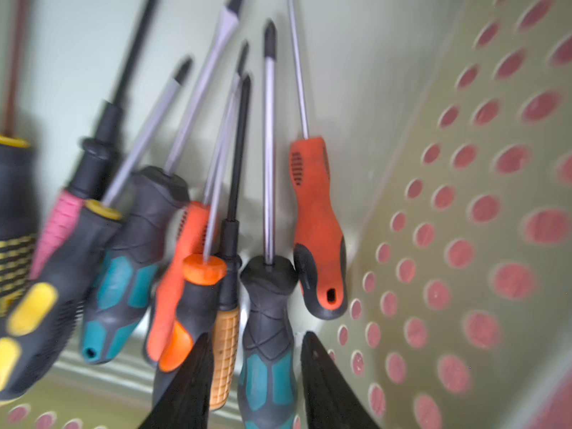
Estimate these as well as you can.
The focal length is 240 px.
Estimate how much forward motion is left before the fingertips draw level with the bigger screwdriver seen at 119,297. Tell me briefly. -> Something like 19 mm.
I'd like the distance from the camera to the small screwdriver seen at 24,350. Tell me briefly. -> Roughly 96 mm from the viewpoint.
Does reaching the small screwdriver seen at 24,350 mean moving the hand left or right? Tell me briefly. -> left
